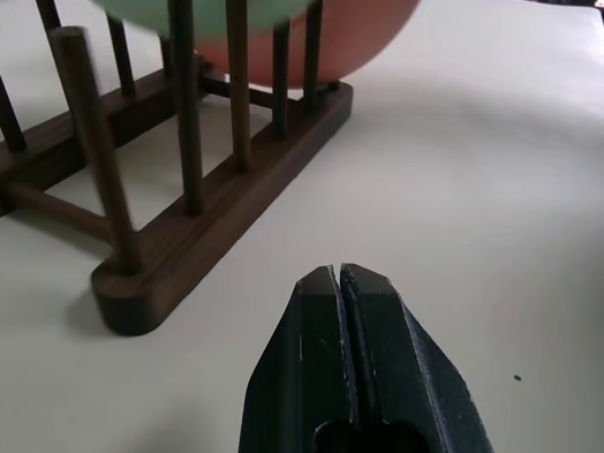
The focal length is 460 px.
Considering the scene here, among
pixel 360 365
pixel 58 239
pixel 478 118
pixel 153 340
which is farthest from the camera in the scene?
pixel 478 118

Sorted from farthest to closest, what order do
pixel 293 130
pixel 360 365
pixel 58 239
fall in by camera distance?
1. pixel 293 130
2. pixel 58 239
3. pixel 360 365

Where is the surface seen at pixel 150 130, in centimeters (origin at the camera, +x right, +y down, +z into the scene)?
(-9.3, -5.9, 28.0)

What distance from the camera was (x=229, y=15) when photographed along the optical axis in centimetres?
17.3

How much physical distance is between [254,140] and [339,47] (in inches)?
3.05

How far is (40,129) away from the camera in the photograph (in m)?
0.23

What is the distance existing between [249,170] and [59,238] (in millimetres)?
90

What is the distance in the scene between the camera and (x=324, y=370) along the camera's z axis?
64mm

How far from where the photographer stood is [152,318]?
15.7cm

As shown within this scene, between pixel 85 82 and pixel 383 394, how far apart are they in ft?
0.35

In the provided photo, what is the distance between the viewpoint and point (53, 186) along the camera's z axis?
0.23 metres

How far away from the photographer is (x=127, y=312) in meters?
0.15

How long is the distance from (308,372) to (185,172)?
4.99 inches

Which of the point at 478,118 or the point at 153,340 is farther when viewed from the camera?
the point at 478,118

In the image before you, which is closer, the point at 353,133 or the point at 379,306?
the point at 379,306

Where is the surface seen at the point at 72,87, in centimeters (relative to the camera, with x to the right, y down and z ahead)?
(-5.9, -3.6, 11.6)

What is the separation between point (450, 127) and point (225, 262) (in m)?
0.19

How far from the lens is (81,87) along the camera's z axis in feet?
0.38

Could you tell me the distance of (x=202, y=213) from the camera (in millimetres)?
186

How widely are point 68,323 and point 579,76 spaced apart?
0.44 meters

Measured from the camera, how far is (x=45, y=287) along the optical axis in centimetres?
17.4

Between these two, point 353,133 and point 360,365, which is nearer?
point 360,365

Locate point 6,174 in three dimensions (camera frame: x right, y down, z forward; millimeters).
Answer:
(-134, -24, 202)
